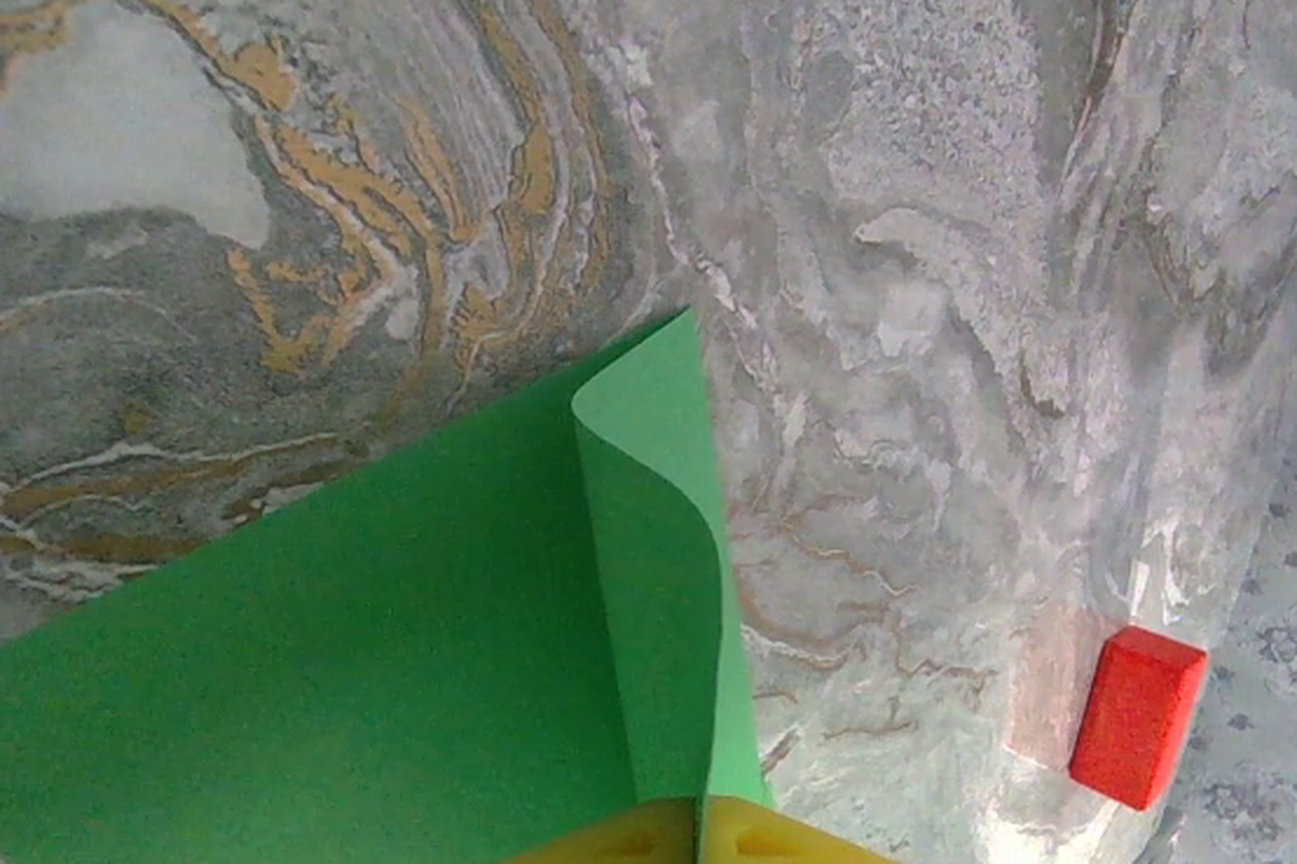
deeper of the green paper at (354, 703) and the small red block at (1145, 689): the small red block
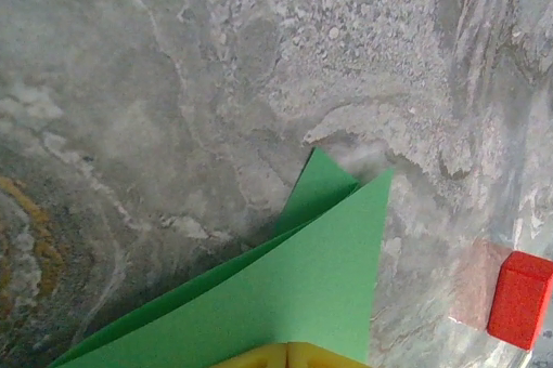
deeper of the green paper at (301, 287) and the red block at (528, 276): the red block
